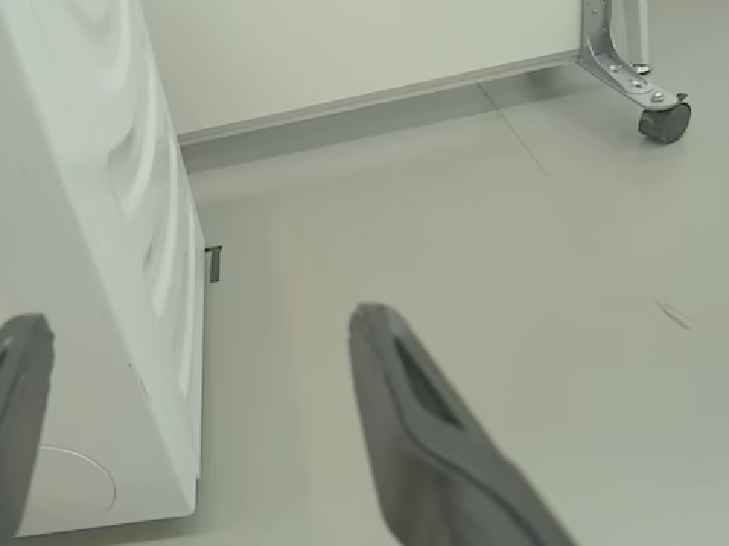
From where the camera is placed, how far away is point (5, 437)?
0.269 ft

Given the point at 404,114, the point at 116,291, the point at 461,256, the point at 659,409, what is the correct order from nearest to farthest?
1. the point at 116,291
2. the point at 659,409
3. the point at 461,256
4. the point at 404,114

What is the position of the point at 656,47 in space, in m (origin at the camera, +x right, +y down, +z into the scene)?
(0.457, -0.362, 1.300)

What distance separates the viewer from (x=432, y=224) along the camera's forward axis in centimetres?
98.6

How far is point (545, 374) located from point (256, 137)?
0.68 metres

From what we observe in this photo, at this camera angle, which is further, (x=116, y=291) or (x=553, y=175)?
(x=553, y=175)

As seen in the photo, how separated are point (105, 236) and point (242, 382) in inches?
13.23

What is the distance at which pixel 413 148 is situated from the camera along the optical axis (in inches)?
45.07

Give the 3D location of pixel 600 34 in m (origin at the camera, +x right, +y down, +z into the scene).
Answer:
(0.329, -0.342, 1.146)

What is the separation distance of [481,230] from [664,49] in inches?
21.90

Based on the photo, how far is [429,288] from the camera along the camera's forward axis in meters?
0.88

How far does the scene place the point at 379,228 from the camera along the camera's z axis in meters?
0.99

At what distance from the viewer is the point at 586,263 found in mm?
887

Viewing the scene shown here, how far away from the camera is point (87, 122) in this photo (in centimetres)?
48.7

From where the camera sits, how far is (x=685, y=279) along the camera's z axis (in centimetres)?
85.0

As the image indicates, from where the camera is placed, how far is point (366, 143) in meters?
1.18

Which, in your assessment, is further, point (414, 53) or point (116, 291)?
point (414, 53)

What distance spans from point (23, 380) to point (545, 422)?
67.1cm

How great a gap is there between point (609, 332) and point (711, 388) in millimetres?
102

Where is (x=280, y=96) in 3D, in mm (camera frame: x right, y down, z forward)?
(-122, -260, 1100)

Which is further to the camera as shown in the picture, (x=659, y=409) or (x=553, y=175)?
(x=553, y=175)

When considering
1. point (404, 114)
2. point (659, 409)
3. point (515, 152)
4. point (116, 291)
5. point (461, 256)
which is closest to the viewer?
point (116, 291)

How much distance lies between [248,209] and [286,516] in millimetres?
517
